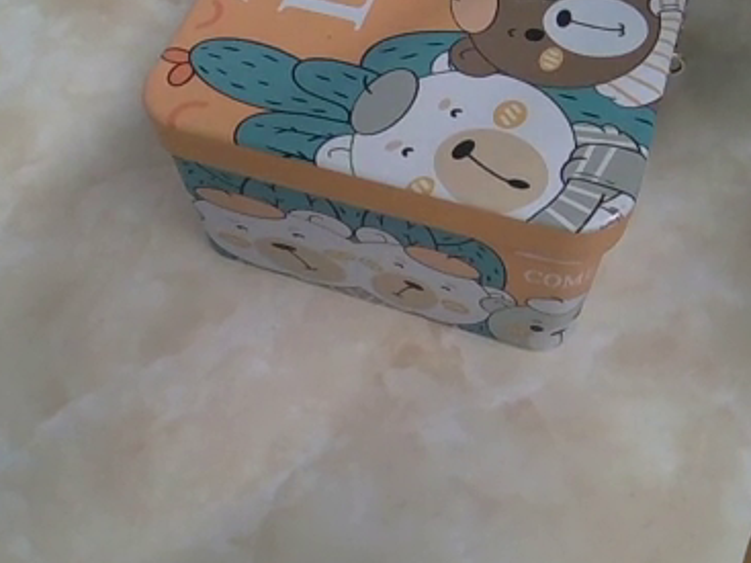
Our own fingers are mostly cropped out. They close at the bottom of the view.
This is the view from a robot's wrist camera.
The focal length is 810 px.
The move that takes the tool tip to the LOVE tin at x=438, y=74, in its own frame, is 26 millimetres right, 25 millimetres up and 138 millimetres forward.
